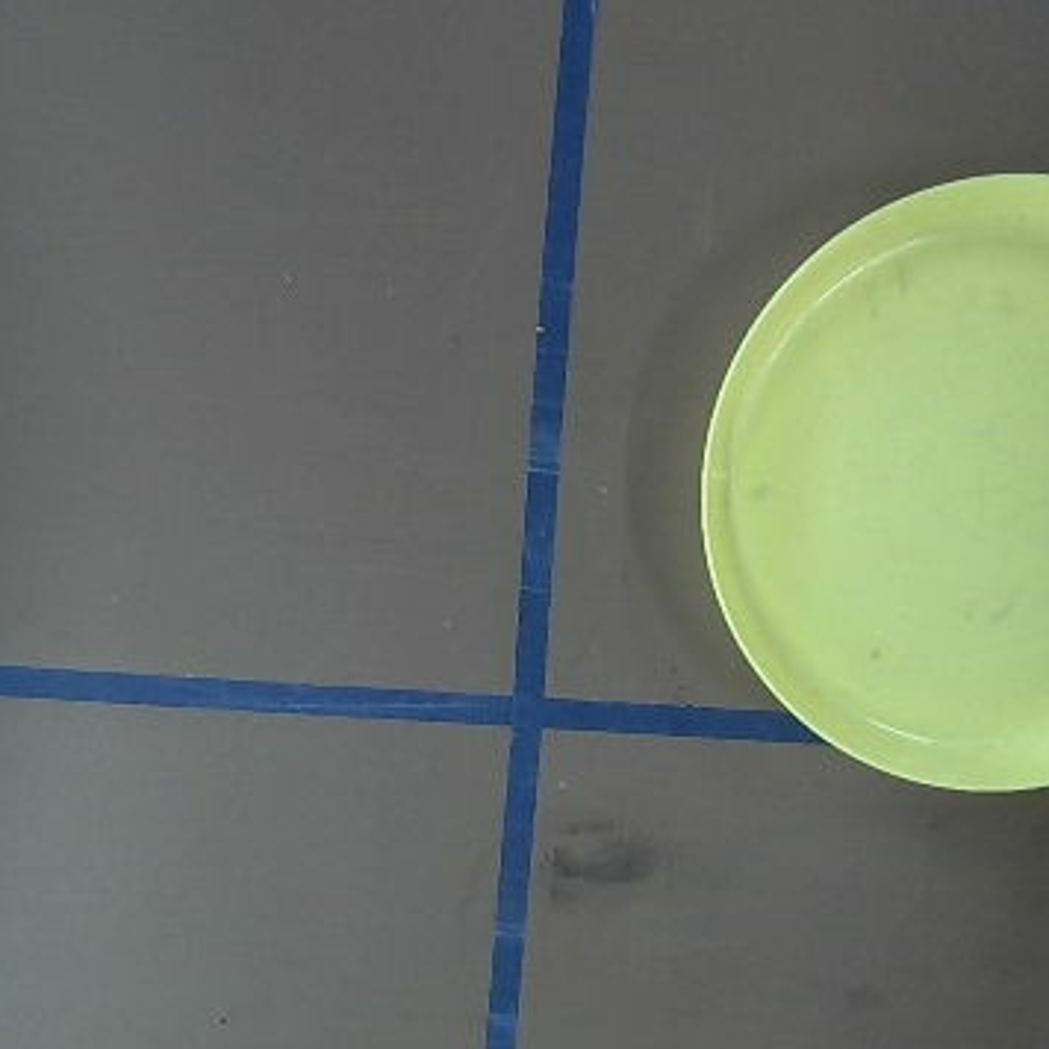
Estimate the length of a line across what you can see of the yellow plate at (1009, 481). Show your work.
Actual span ≈ 18.6 cm
Edge pixels: (1006, 175), (1006, 791)
Apparent span = 791 − 175 = 616 px
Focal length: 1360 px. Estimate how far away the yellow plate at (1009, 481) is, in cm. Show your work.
Depth = focal length × actual span ÷ apparent span = 1360 × 18.6 ÷ 616 = 41.1 cm
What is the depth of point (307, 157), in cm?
41.5
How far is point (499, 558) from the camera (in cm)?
43.1
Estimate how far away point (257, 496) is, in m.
0.43
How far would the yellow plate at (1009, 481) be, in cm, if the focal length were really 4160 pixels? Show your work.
Depth = focal length × actual span ÷ apparent span = 4160 × 18.6 ÷ 616 = 125.6 cm
